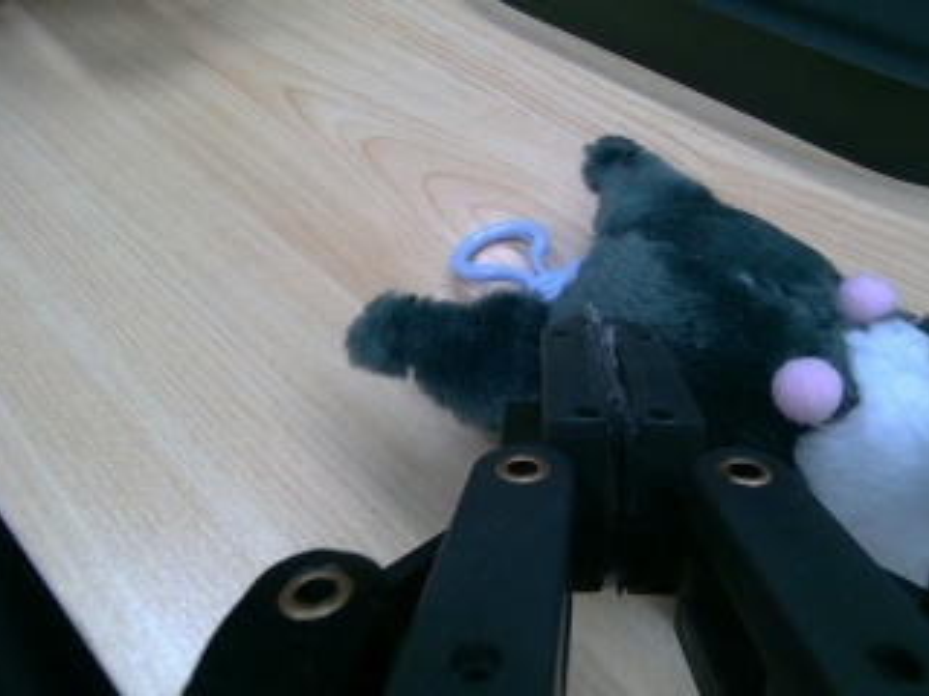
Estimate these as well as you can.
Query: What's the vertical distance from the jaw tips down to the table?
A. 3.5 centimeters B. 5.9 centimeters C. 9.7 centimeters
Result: A.
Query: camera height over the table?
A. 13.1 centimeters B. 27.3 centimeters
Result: A.
